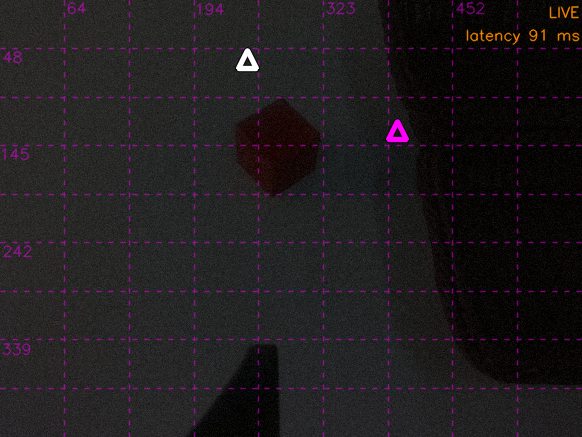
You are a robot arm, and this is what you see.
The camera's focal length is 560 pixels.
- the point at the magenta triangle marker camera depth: 51.0 centimeters
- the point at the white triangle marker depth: 54.0 centimeters
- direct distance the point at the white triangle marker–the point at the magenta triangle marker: 16.0 centimeters
